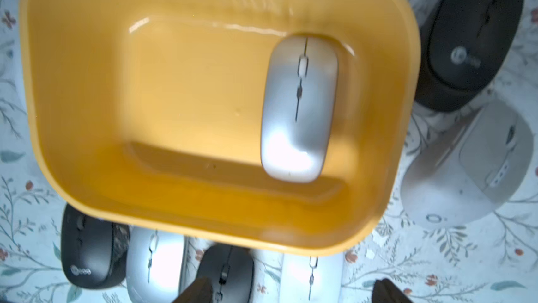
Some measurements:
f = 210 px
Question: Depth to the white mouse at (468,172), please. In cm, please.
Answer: 15.6 cm

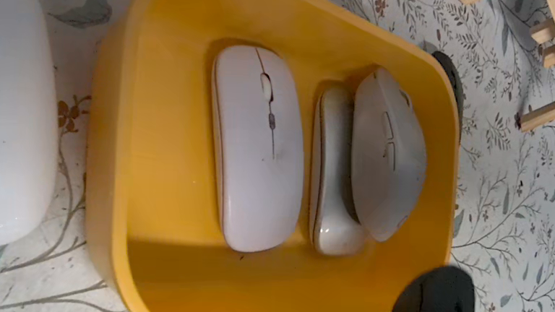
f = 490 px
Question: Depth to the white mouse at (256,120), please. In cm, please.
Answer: 25.7 cm

